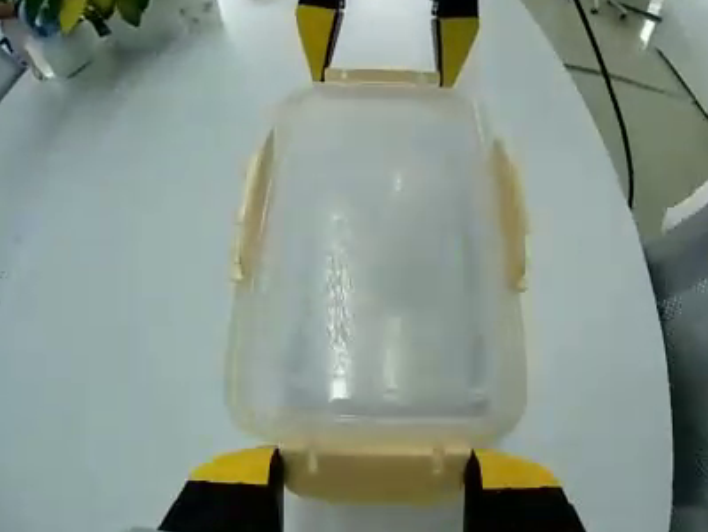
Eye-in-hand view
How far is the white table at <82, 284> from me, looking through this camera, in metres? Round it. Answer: Roughly 0.26 m.
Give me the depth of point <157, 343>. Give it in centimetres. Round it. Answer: Roughly 23 cm.
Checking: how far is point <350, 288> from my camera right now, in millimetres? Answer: Roughly 182 mm.
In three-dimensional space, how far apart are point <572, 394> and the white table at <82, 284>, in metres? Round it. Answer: Roughly 0.38 m.
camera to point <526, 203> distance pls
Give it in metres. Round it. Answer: Roughly 0.25 m.
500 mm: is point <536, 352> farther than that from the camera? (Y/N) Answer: N.
